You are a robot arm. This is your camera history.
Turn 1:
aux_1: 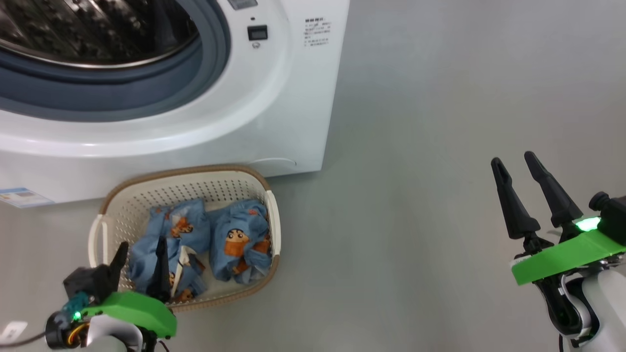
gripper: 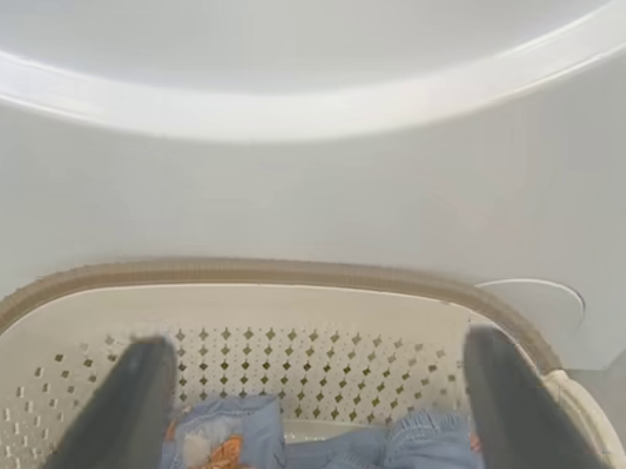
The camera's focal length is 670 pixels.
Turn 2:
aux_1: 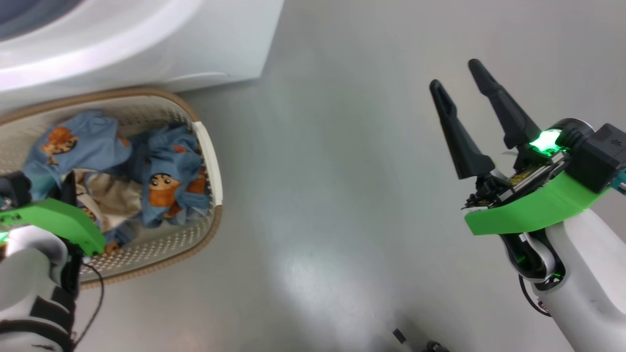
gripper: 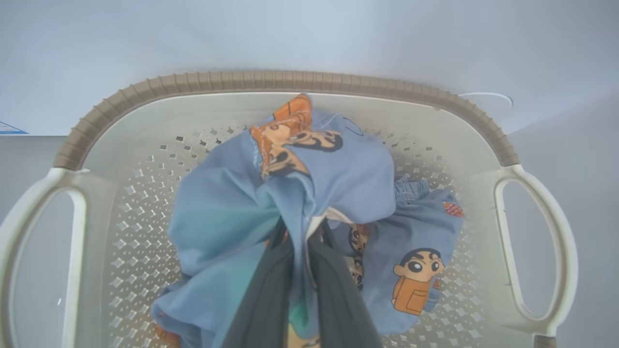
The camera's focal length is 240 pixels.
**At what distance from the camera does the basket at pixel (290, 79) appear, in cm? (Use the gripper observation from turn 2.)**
15.6cm

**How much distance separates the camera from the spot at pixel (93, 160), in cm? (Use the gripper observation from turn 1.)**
29.6cm

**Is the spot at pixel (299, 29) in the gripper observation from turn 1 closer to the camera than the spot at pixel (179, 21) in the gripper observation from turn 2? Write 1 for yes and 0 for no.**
0

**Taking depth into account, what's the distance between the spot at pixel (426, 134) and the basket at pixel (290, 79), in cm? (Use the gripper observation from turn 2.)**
12.8cm

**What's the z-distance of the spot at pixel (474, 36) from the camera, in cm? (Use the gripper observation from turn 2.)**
13.4cm

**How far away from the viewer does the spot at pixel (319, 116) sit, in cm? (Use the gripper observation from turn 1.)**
29.0cm

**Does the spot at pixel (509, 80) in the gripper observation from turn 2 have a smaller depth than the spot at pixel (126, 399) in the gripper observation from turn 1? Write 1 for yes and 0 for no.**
0

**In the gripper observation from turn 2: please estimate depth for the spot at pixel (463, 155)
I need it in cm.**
20.0cm

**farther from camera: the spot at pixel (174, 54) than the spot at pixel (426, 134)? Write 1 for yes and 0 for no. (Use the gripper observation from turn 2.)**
0

